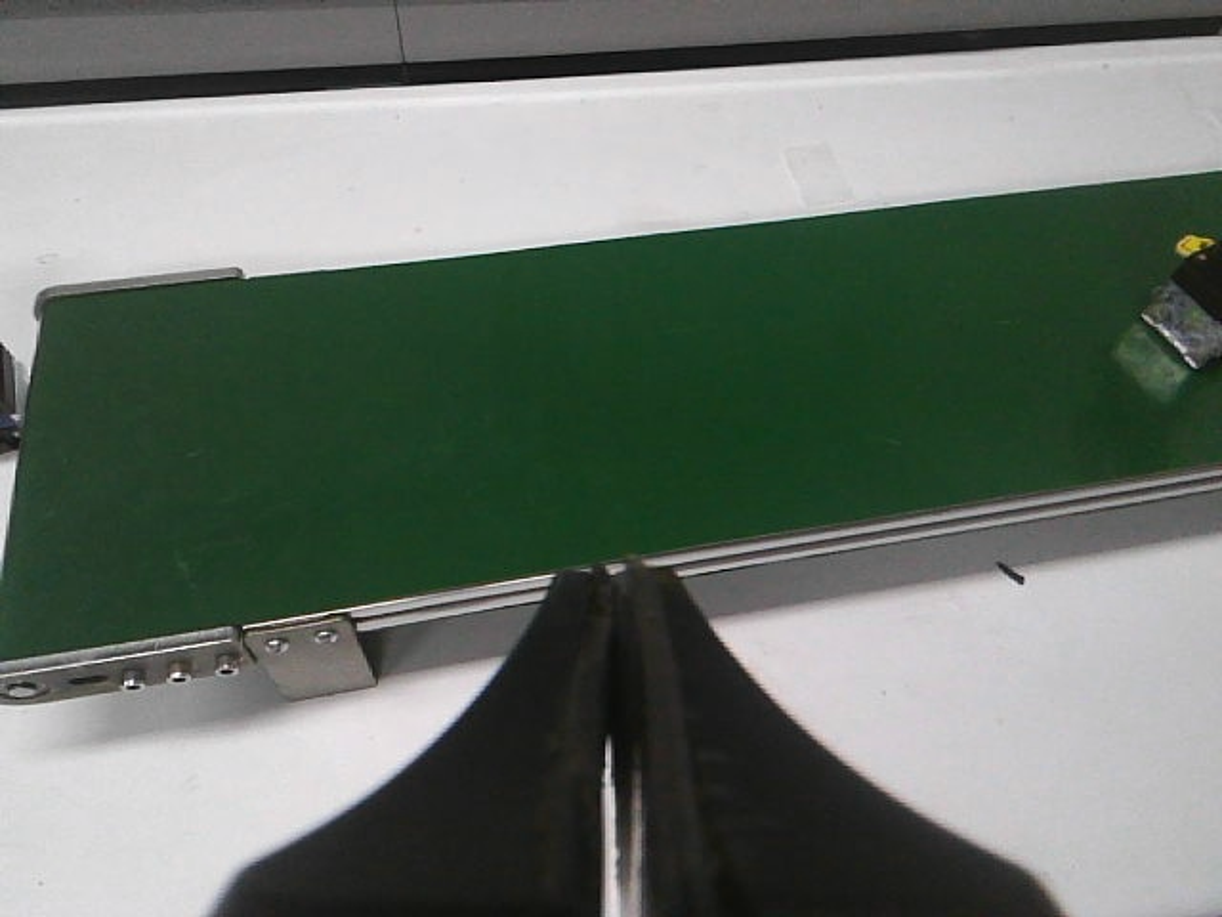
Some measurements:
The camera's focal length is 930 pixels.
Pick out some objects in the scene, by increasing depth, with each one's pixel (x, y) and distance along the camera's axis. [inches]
- black metal part: [503, 814]; 2.6 in
- black metal part: [743, 810]; 2.6 in
- green board: [201, 455]; 13.2 in

